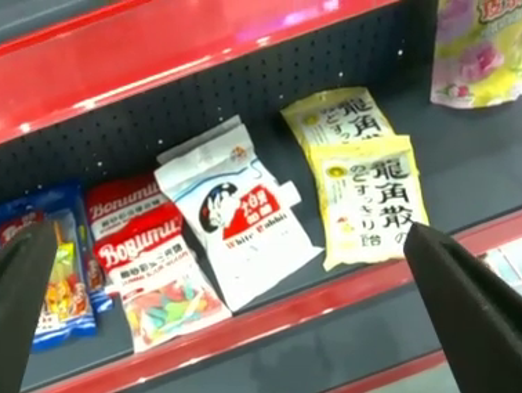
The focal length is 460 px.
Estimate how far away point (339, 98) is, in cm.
68.2
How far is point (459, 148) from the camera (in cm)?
63.1
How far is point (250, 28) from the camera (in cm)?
21.9
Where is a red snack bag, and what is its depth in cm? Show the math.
Position in the image: (174, 305)
Edges: (134, 218), (183, 334)
Size in the image = √((183 - 134)² + (334 - 218)²) = 126 px
Real size ≈ 16.9 cm
Depth = focal length × real size / size in the image = 460 × 16.9 / 126 = 61.7 cm
